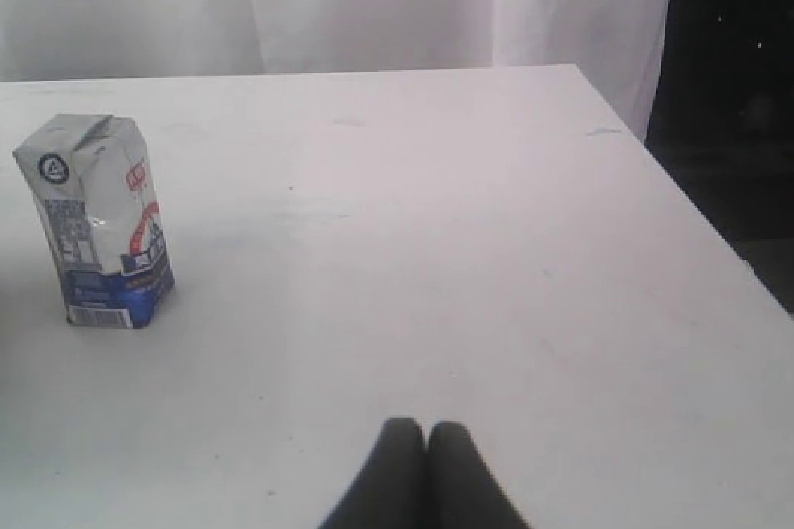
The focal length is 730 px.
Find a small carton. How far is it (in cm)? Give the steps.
Pixel: (85, 168)
Edge pixels: (68, 115), (137, 327)
Span in pixels = √((137 - 68)² + (327 - 115)²) = 223 px
True span ≈ 11.2 cm
Depth = focal length × true span / span in pixels = 730 × 11.2 / 223 = 36.7 cm
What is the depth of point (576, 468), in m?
0.315
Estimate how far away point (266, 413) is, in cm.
34.6
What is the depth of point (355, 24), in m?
0.774
